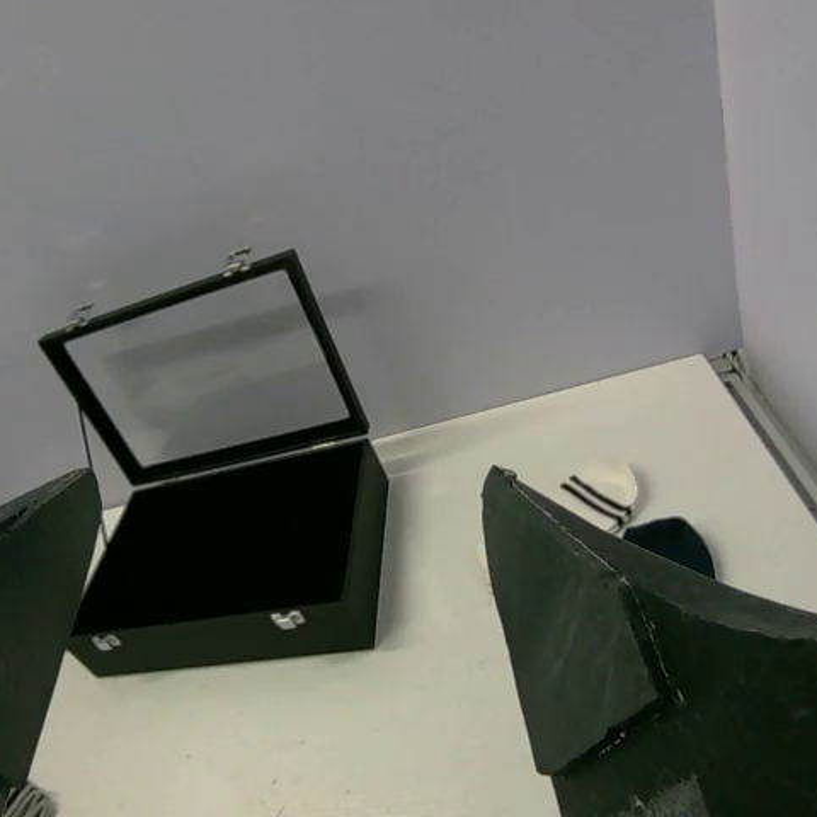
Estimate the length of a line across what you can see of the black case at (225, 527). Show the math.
Physical size ~ 41.5 cm
Opposite edges: (201, 281), (238, 661)
Apparent size = sqrt((238 - 201)**2 + (661 - 281)**2) = 382 px
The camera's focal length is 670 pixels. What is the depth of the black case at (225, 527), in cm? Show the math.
Distance = focal length * physical size / apparent size = 670 * 41.5 / 382 = 72.8 cm
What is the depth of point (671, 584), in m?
0.086
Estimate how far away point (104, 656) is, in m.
0.750
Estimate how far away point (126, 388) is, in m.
0.866
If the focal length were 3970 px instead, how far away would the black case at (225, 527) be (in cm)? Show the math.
Distance = focal length * physical size / apparent size = 3970 * 41.5 / 382 = 431.3 cm
